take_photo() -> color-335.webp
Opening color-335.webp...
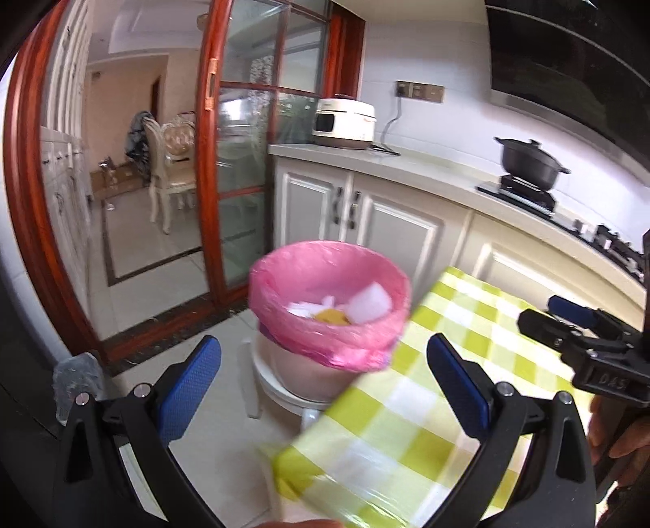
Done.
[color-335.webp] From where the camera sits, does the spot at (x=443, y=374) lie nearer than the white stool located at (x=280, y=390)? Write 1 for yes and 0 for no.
1
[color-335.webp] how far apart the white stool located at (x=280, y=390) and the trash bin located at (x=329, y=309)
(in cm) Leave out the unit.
17.9
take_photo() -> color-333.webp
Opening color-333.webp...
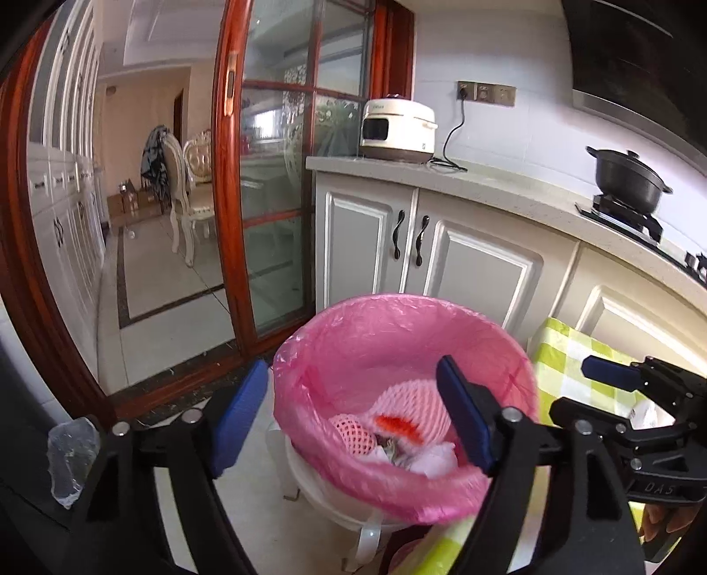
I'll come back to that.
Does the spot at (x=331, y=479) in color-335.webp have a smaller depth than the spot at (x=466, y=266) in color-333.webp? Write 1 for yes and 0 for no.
1
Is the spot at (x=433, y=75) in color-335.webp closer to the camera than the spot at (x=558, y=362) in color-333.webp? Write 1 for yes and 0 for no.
0
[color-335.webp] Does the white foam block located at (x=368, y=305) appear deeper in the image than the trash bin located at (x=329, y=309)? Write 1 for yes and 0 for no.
0
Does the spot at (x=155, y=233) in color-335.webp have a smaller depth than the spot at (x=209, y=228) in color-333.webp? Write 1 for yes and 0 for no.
1
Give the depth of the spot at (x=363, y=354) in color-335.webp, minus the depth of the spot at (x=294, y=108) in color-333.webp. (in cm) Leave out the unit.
-49.6
